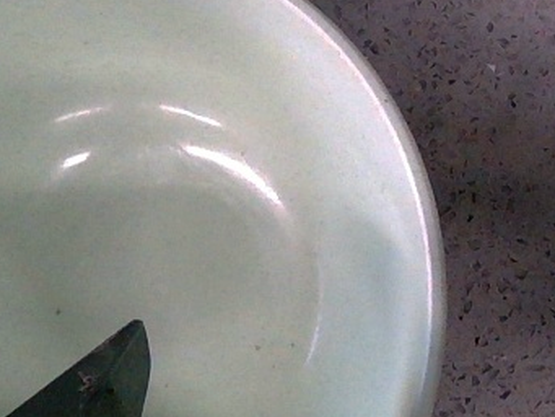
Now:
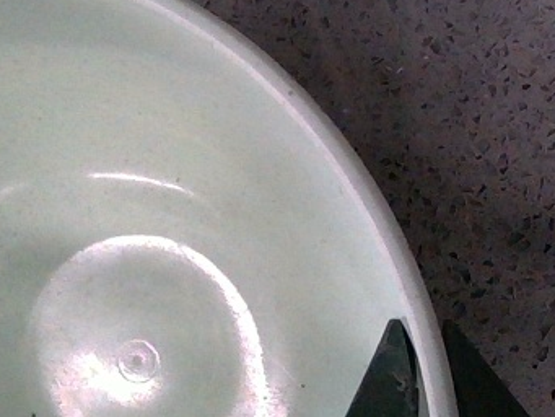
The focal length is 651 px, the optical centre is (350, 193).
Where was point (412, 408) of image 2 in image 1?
on the gripper
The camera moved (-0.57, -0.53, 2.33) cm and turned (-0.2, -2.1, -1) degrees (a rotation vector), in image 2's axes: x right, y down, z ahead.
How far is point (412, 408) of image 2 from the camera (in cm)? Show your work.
In image 1: it moves with the camera, so can't triangulate
Depth ~ 7.7 cm
